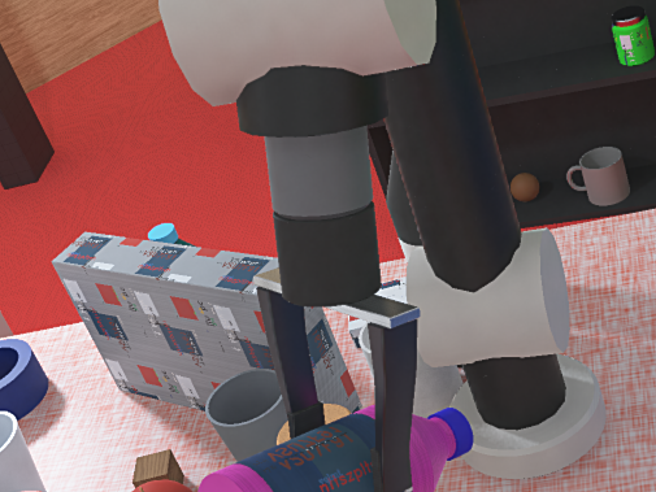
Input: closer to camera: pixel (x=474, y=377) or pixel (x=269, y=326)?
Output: pixel (x=269, y=326)
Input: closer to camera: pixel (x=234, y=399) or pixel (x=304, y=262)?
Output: pixel (x=304, y=262)
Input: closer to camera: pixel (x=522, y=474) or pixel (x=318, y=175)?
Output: pixel (x=318, y=175)
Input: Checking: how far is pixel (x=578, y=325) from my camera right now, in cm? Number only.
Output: 130.8
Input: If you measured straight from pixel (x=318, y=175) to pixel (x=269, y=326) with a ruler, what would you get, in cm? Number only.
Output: 12.2
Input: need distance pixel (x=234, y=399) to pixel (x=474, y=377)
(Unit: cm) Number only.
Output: 23.6
